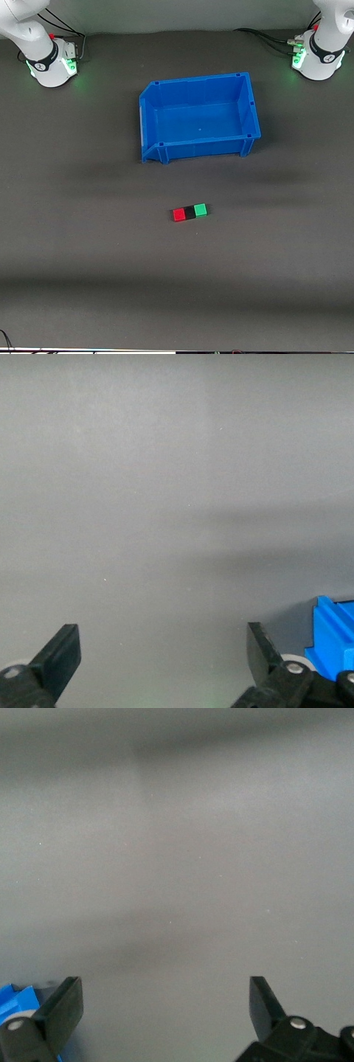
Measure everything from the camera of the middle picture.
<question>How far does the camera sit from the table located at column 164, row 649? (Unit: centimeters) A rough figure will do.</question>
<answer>The table located at column 164, row 649 sits about 58 cm away.</answer>
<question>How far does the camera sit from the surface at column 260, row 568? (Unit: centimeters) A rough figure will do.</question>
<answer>The surface at column 260, row 568 sits about 53 cm away.</answer>
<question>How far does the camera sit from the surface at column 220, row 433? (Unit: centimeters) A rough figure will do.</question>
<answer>The surface at column 220, row 433 sits about 47 cm away.</answer>
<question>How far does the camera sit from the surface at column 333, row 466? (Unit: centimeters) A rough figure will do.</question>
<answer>The surface at column 333, row 466 sits about 47 cm away.</answer>
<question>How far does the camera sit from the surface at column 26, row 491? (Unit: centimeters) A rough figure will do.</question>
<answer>The surface at column 26, row 491 sits about 50 cm away.</answer>
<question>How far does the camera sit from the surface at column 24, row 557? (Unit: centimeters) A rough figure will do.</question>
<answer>The surface at column 24, row 557 sits about 53 cm away.</answer>
